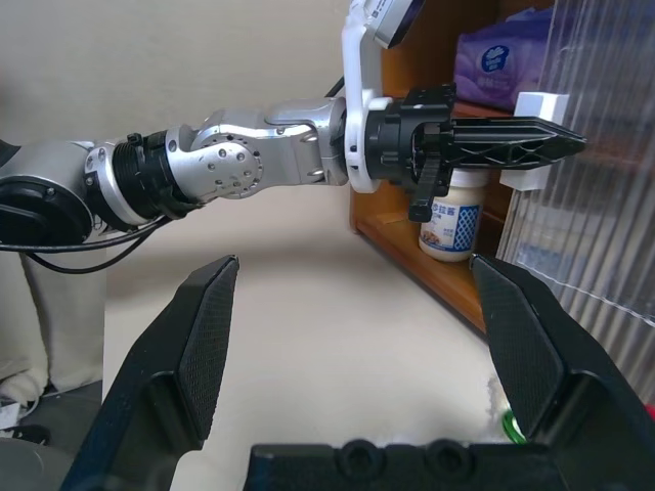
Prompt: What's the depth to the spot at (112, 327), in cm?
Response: 32.2 cm

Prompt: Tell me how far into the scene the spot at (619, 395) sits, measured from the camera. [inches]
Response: 2.5 in

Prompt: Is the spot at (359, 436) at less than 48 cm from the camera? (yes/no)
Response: yes

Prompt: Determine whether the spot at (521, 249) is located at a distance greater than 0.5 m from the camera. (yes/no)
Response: no

